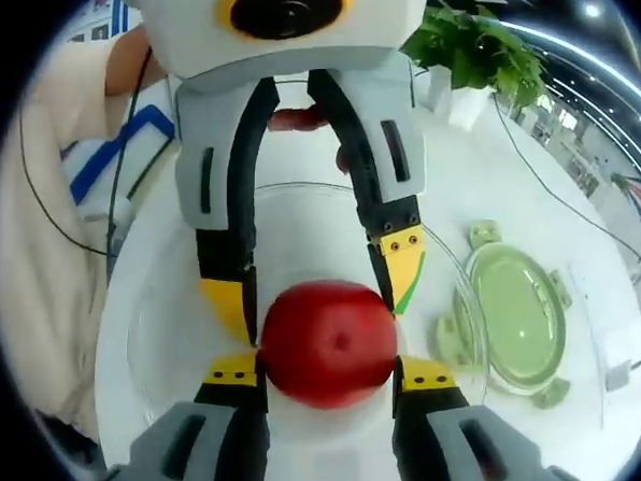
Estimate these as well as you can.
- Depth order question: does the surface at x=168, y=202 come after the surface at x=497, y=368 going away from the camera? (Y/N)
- Y
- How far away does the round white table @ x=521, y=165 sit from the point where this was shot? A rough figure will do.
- Looks like 351 mm.
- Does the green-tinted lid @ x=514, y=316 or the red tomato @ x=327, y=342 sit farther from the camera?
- the green-tinted lid
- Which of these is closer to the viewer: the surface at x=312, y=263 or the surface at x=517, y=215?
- The surface at x=312, y=263 sits closer.
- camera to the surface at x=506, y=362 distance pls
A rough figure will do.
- About 117 mm.
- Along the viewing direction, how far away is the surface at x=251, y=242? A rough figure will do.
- 99 mm.
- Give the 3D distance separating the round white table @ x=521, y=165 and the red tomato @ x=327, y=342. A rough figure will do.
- ~571 mm
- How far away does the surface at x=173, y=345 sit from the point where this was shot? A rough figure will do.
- About 124 mm from the camera.
